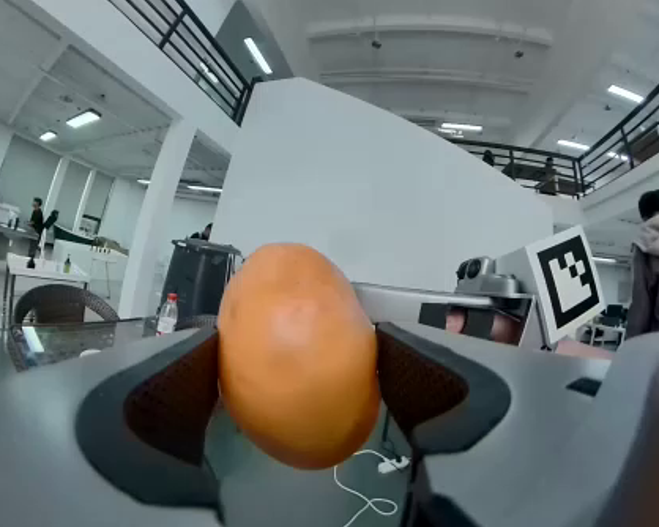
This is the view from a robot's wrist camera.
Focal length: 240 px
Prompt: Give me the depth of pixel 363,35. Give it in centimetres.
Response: around 373.9cm

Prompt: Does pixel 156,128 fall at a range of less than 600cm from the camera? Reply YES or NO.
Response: YES

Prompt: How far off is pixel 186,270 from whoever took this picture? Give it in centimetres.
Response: around 194.8cm

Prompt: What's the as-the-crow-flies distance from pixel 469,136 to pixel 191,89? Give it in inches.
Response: around 294.3in

